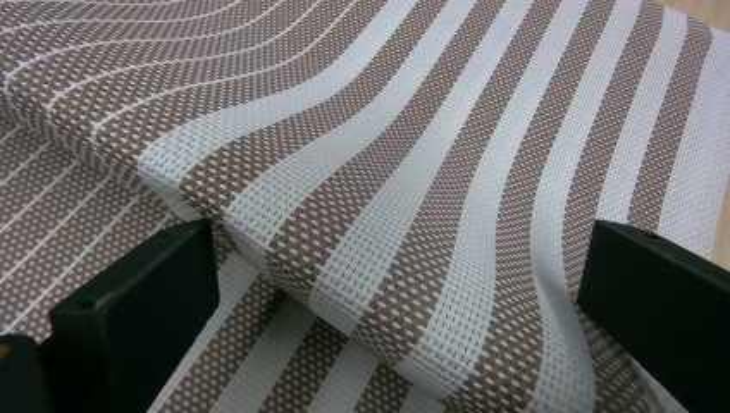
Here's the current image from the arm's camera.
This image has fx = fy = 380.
the striped woven placemat seen at (414, 198) to point (202, 116) dist: 2.5 inches
the striped woven placemat seen at (414, 198) distance to camera: 4.3 inches
true distance point (352, 59) to point (98, 214): 4.5 inches
lens-to-point (202, 116) distance: 4.0 inches
d(point (209, 184), point (529, 314)): 3.2 inches
point (527, 136) ↔ point (6, 226) distance: 7.4 inches
